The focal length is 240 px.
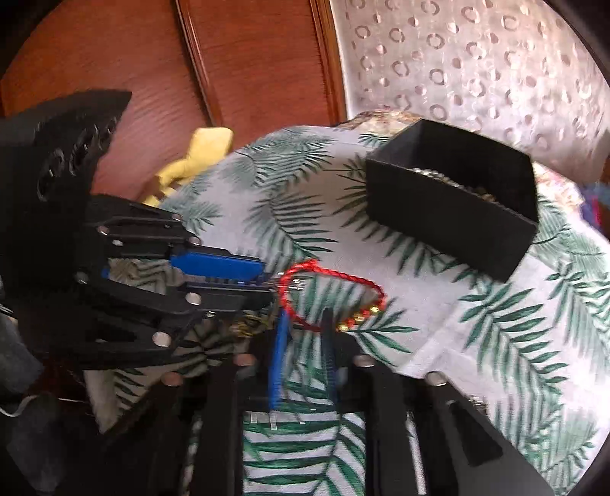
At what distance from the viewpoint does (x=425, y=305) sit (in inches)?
5.08

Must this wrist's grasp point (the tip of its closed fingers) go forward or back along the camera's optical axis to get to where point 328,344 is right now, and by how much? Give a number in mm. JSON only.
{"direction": "back", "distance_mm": 39}

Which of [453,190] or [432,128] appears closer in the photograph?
[453,190]

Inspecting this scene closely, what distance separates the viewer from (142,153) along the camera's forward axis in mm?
606

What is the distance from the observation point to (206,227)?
0.228 m

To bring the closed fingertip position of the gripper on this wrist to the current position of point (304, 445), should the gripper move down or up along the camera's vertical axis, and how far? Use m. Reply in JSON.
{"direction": "down", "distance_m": 0.058}

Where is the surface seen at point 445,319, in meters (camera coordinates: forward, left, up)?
(0.119, -0.085, -0.037)

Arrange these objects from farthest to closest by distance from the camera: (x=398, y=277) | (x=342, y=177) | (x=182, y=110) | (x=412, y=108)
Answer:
1. (x=412, y=108)
2. (x=182, y=110)
3. (x=342, y=177)
4. (x=398, y=277)

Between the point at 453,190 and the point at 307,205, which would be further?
the point at 307,205

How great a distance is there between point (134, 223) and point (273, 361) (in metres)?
0.119

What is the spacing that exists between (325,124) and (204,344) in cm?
130.8

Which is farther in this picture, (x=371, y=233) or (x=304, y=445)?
(x=371, y=233)

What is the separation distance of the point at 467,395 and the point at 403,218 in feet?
0.416

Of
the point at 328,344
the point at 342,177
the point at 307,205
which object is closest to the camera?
the point at 328,344

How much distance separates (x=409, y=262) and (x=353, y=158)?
168 mm

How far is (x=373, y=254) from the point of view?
0.536 feet

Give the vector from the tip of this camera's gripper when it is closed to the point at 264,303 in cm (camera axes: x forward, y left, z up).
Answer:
(0.6, 2.4, 0.9)

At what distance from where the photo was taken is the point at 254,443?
94 mm

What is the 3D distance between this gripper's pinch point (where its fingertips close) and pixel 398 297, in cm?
5.9

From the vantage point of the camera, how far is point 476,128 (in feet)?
4.121

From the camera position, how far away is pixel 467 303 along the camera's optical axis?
12.1 cm

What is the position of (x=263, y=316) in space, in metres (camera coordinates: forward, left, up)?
(0.147, 0.026, -0.038)

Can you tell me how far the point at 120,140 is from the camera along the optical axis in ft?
1.697

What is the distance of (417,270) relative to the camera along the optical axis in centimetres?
14.7

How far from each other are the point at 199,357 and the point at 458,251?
0.191m

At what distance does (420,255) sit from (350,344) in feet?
0.319

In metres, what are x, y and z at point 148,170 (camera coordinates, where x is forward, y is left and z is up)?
(0.653, 0.545, 0.304)
